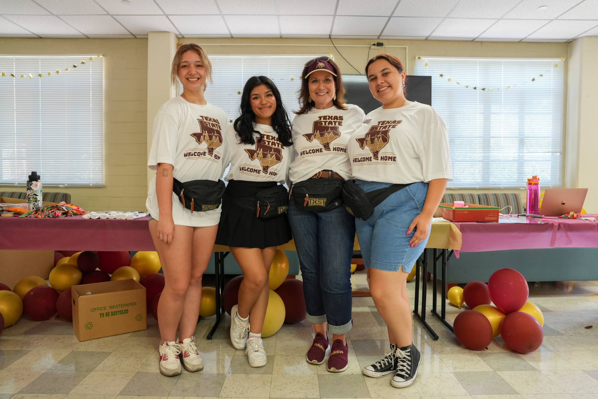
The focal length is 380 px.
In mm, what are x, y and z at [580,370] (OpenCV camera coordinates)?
(1386, 843, 1873)

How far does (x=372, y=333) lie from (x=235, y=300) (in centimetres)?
87

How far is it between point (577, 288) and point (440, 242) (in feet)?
7.02

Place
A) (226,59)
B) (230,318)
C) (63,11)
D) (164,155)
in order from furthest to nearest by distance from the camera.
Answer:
(226,59) → (63,11) → (230,318) → (164,155)

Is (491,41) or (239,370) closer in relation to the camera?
(239,370)

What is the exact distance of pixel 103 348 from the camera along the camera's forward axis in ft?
6.98

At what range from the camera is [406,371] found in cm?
174

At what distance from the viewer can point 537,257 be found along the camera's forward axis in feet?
10.3

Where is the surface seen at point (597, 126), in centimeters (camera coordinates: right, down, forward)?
(385, -94, 492)

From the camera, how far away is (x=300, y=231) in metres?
1.86

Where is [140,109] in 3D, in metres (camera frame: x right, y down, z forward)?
(-2.10, -1.20, 5.06)

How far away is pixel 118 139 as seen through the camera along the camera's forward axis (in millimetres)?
5066

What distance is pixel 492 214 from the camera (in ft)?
7.45

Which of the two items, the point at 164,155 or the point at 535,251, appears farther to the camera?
the point at 535,251

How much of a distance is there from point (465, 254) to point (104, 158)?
454 cm

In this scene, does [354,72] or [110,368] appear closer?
[110,368]

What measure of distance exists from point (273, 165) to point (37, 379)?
150 cm

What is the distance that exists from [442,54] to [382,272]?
4.44 meters

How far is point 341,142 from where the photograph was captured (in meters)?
1.82

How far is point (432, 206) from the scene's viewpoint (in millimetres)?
1646

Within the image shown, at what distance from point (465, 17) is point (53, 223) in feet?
15.0

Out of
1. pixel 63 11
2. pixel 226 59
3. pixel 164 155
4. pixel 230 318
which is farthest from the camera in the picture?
pixel 226 59

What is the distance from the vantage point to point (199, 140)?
1782mm
